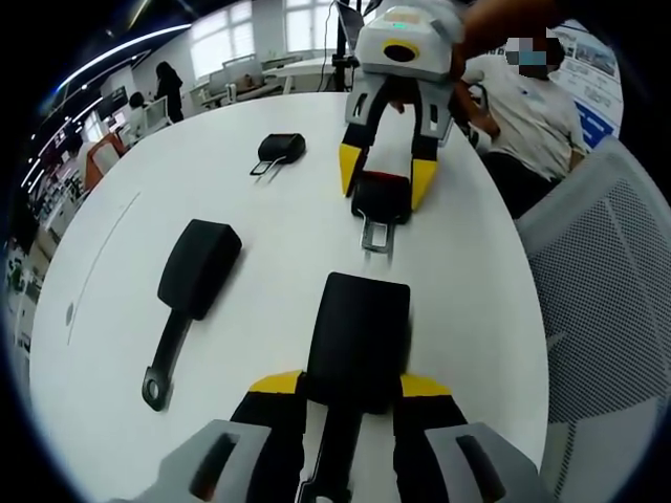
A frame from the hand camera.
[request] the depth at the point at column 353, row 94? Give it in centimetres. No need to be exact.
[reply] I'd estimate 16 centimetres.
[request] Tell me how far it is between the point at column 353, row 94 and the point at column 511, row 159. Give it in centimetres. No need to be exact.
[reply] It comes to 80 centimetres.
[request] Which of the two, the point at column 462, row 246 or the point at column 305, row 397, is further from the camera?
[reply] The point at column 462, row 246 is the more distant one.
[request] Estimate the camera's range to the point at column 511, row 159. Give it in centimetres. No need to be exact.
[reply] 59 centimetres from the camera.
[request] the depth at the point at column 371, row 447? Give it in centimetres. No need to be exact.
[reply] Around 10 centimetres.
